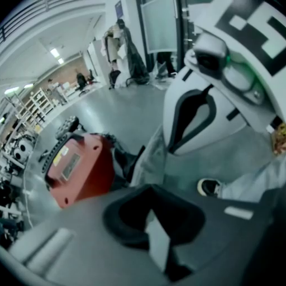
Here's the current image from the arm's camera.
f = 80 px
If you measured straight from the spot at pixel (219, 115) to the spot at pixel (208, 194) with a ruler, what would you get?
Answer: Measured in 3D, the distance from the spot at pixel (219, 115) to the spot at pixel (208, 194) is 0.519 m.
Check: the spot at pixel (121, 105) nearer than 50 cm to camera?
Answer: no
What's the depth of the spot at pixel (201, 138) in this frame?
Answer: The distance from the camera to the spot at pixel (201, 138) is 0.076 m.
